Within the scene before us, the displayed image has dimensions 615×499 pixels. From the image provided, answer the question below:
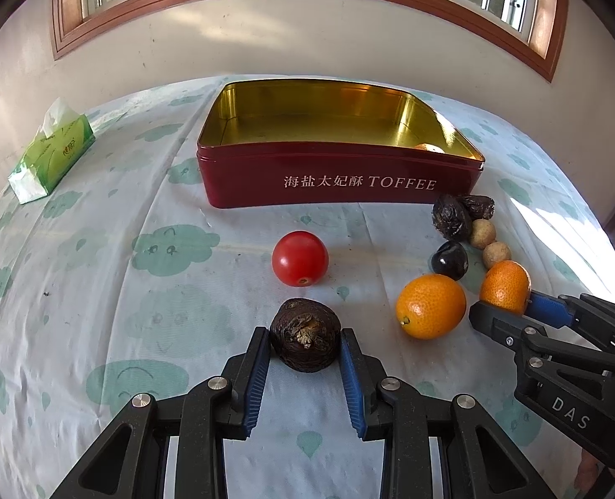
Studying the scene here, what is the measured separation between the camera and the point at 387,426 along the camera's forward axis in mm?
62

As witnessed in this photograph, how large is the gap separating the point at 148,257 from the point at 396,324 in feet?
0.540

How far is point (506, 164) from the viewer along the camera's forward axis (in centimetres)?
29.9

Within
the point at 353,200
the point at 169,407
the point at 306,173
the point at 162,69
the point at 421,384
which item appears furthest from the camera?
the point at 162,69

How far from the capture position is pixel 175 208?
0.182 meters

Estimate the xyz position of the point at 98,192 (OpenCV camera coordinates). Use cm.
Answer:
(-21.3, -6.4, 19.6)

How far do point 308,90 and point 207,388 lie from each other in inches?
12.48

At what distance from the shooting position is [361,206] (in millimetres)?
192

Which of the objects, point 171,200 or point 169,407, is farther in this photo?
point 171,200

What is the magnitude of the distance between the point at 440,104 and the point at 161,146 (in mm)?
522

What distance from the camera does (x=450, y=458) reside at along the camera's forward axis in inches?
1.93

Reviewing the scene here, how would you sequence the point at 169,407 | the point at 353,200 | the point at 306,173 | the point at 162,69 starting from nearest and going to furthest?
1. the point at 169,407
2. the point at 306,173
3. the point at 353,200
4. the point at 162,69

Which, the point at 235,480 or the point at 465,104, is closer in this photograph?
the point at 235,480

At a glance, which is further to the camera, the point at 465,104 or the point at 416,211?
the point at 465,104

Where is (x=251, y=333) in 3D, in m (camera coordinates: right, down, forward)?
(-0.029, 0.044, 0.127)

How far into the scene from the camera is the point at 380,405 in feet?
0.228

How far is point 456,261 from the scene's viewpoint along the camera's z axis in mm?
144

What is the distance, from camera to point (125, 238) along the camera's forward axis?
16.1 centimetres

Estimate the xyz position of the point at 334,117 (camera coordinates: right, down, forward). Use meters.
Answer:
(0.035, -0.170, 0.298)

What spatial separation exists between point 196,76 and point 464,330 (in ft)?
2.406

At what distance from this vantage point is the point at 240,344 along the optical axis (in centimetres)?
12.3

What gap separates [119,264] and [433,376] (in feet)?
0.700

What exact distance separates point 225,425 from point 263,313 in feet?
0.250
